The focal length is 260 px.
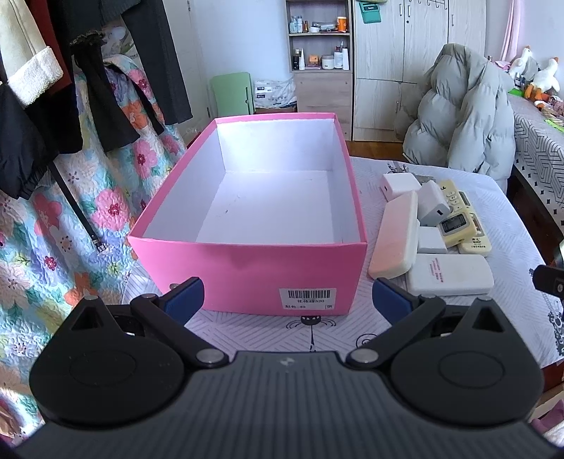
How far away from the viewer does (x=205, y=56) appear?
2011 mm

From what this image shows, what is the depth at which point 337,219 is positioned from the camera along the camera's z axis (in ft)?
1.157

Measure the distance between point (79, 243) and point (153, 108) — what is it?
2.081 ft

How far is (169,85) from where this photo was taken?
84.0cm

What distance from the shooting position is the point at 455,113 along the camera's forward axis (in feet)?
2.640

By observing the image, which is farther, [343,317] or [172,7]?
[172,7]

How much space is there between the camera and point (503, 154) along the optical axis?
68.1 centimetres

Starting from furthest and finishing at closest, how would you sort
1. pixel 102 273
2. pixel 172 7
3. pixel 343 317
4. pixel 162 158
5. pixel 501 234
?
pixel 172 7
pixel 162 158
pixel 102 273
pixel 501 234
pixel 343 317

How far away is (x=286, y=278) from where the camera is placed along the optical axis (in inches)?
8.65

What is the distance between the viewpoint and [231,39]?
188.7 cm

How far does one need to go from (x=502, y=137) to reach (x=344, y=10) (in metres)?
1.630

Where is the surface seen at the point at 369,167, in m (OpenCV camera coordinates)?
(0.164, -0.097, 0.471)

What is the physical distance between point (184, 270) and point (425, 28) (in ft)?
7.060

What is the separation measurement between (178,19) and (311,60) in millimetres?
1139

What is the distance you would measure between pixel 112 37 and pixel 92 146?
49.5cm

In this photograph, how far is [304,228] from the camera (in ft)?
1.167

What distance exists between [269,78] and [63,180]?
1.966 metres

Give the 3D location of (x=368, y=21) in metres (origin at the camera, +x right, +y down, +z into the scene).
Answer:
(0.611, -1.398, 1.415)

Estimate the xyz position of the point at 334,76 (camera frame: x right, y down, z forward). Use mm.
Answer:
(399, -1083, 1784)

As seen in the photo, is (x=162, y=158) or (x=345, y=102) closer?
(x=162, y=158)

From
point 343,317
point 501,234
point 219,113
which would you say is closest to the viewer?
point 343,317

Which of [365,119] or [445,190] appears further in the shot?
[365,119]

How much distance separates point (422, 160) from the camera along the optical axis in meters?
1.000
